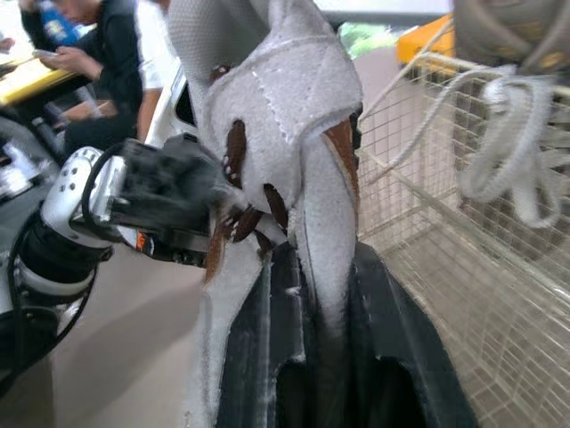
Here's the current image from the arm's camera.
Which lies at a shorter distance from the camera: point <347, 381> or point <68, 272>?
point <347, 381>
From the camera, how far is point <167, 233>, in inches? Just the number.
6.6
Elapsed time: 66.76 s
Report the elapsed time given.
The elapsed time is 66.76 s.
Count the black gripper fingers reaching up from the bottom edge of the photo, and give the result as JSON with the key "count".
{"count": 2}
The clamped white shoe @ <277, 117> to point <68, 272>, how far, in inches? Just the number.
11.3
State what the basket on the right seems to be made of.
The basket seems to be made of metal wire.
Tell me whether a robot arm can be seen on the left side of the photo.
Yes, it can.
